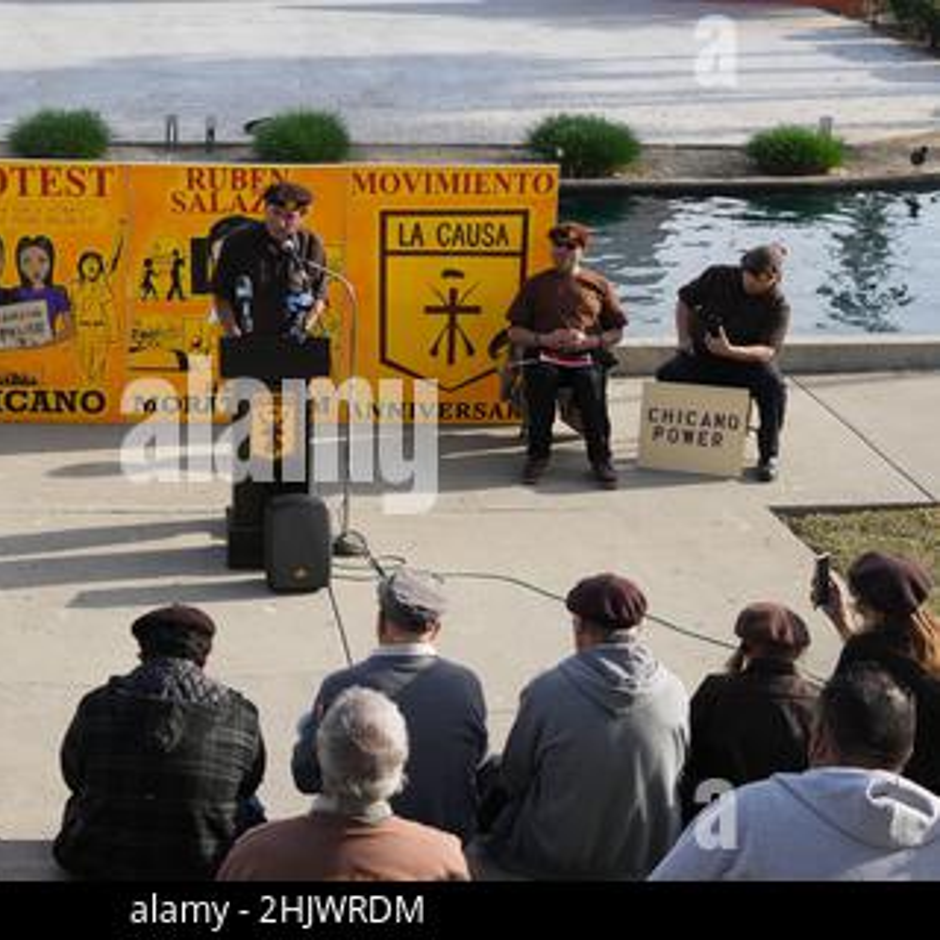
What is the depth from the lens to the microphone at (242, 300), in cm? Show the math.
Edge pixels: (243, 274), (243, 332)
Real size across the line of sight ≈ 28.6 cm
Size in pixels = 332 - 274 = 58 px
Focal length ≈ 2320 px
Distance = focal length * real size / size in pixels = 2320 * 28.6 / 58 = 1144.0 cm
